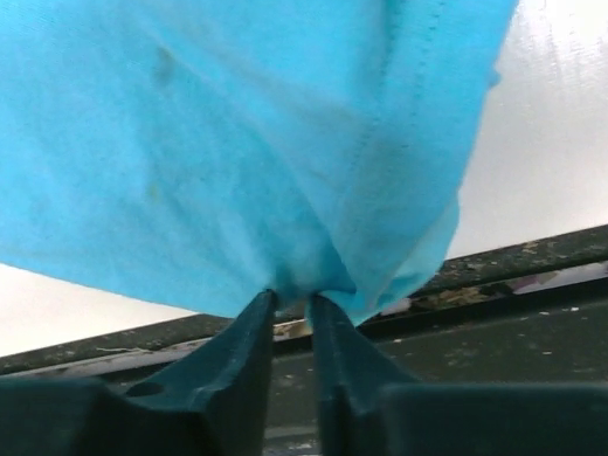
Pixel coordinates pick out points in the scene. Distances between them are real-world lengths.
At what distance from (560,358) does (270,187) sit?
11.4cm

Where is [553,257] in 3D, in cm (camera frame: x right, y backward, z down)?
(7.5, -13.4, 0.9)

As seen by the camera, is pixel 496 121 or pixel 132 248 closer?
pixel 496 121

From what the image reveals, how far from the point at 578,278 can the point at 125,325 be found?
0.504 feet

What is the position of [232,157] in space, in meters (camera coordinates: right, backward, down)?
(-0.019, -0.120, -0.018)

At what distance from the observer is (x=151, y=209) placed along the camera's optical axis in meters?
0.132

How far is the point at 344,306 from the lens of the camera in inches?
5.46

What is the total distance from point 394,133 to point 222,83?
0.041m

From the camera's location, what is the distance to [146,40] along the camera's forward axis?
0.346ft

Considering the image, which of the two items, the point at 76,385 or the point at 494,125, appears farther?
the point at 494,125

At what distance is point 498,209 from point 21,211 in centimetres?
13.8

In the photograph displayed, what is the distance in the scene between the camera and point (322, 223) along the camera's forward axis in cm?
12.5

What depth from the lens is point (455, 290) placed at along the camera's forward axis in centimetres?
14.9

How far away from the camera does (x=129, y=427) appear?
37mm

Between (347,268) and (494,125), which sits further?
(347,268)

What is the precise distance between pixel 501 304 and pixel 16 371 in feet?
0.672

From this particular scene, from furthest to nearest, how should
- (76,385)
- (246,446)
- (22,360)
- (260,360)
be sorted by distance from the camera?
(22,360) → (260,360) → (246,446) → (76,385)

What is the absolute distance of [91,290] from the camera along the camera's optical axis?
0.517 ft

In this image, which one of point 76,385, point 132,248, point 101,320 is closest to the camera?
point 76,385

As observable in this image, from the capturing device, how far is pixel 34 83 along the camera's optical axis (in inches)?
4.55

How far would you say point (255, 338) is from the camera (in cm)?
10.1

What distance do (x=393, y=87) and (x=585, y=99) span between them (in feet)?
0.147

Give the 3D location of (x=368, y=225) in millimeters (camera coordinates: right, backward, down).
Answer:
(17, -119, -1)
